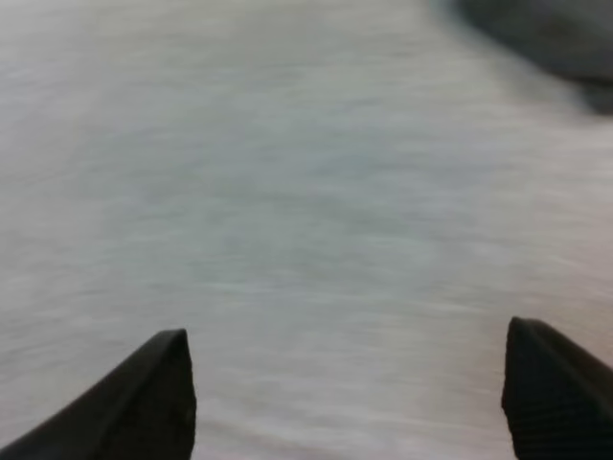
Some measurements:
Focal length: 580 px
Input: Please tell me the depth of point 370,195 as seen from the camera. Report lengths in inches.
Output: 14.7 in
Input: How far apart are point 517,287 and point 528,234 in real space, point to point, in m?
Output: 0.032 m
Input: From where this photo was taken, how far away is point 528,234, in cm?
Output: 33.9 cm
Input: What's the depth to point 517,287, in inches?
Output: 13.0 in
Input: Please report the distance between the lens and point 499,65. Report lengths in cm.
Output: 37.4 cm
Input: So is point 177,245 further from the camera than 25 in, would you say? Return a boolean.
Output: false
